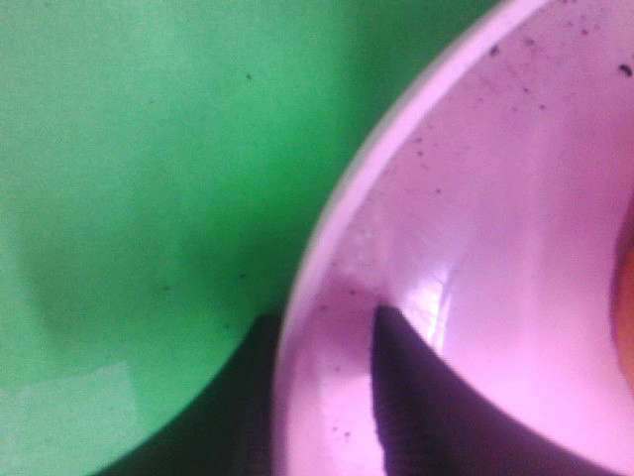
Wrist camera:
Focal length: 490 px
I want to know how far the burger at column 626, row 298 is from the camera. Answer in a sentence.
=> In camera coordinates, the burger at column 626, row 298 has a depth of 127 millimeters.
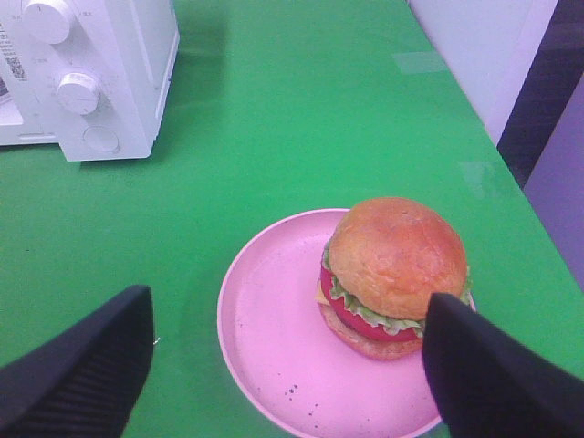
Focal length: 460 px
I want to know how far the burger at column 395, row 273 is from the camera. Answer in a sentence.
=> In camera coordinates, the burger at column 395, row 273 has a depth of 279 millimeters.
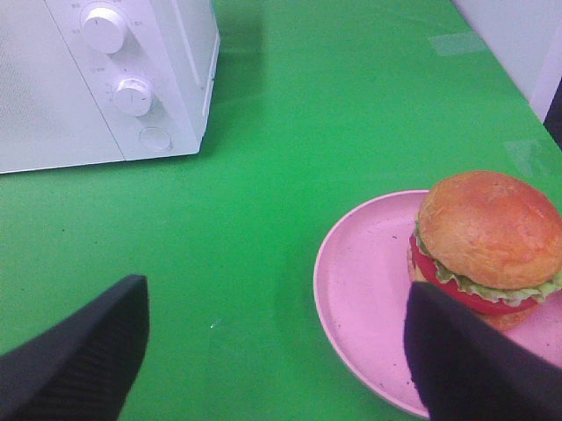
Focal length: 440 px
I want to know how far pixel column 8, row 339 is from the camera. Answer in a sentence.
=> In camera coordinates, pixel column 8, row 339 has a depth of 412 millimeters.
